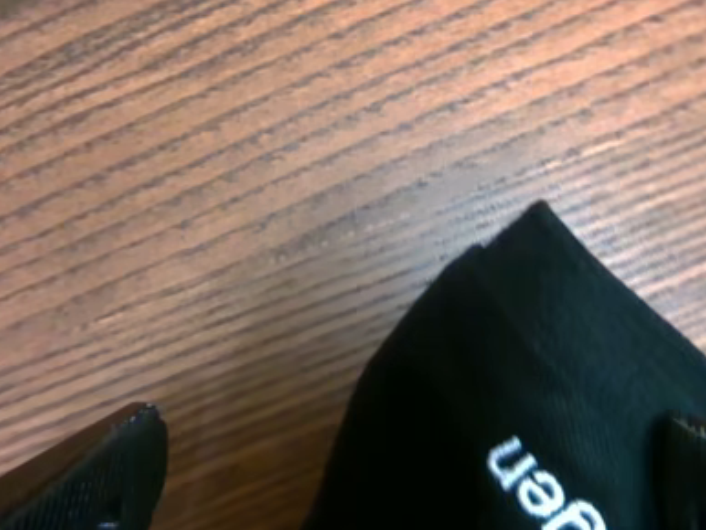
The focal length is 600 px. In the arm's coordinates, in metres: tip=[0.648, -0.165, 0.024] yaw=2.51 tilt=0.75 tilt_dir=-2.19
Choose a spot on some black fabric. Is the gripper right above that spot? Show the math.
Black fabric: at (531, 355)
Going straight down, the gripper lands at: (412, 436)
Gap right in the image ≈ 0.019 m
Gap up in the image ≈ 0.013 m
Image right, in the arm's axes = (cos(yaw), sin(yaw)) = (cos(2.51), sin(2.51)) = (-0.807, 0.590)
Image up, in the arm's axes = (-sin(yaw), cos(yaw)) = (-0.590, -0.807)
Move = gap right * image right + gap up * image up = 0.019 * (-0.807, 0.590) + 0.013 * (-0.590, -0.807) = (-0.023, 0.001) m
Goal = tip + move = (0.648, -0.165) + (-0.023, 0.001) = (0.625, -0.164) m
Distance to move = sqrt((-0.023)^2 + 0.001^2) = 0.023 m
Lined up (within 0.02 m)? 0.023 >= 0.02, so no
